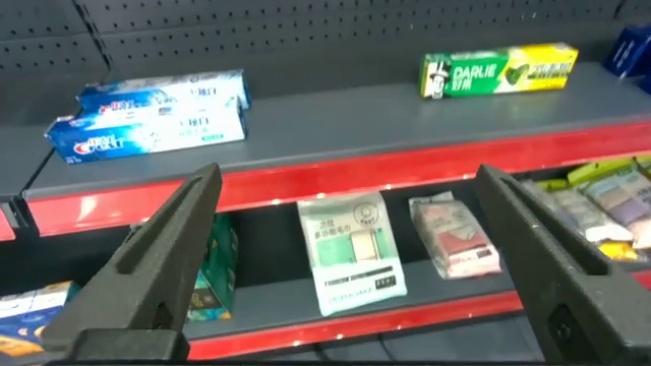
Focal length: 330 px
more remote of the spot at pixel <575, 333> and the spot at pixel <368, 33> ... the spot at pixel <368, 33>
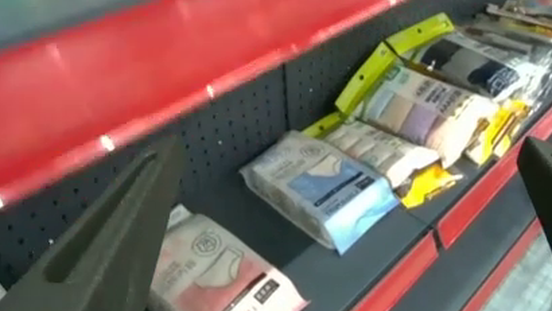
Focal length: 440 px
more remote of the spot at pixel <107, 302> and the spot at pixel <67, 55> ... the spot at pixel <67, 55>
